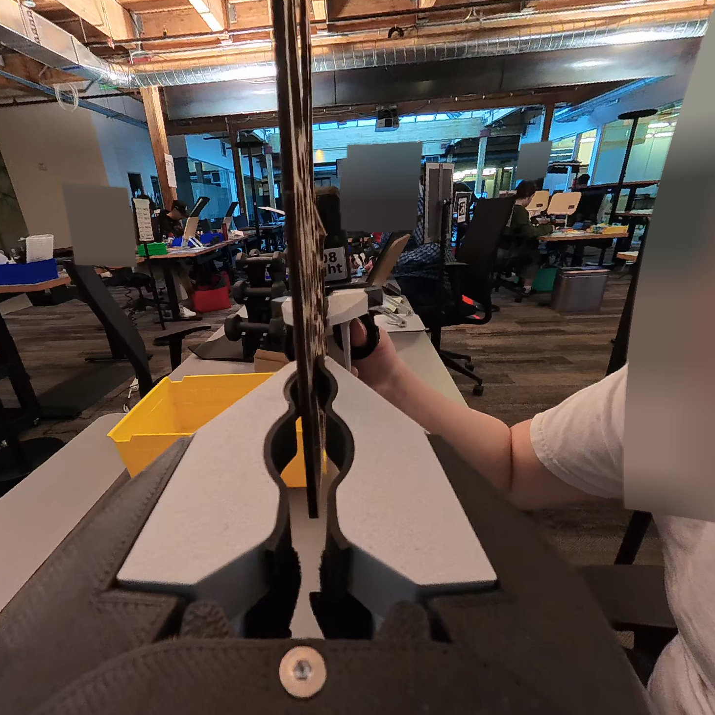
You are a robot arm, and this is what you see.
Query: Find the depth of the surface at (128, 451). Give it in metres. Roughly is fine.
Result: 0.50 m
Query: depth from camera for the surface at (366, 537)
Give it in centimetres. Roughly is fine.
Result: 7 cm
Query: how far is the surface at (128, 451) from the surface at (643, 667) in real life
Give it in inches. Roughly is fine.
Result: 27 in
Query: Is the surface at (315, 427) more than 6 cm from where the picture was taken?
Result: Yes
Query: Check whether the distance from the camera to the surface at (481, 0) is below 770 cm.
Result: Yes
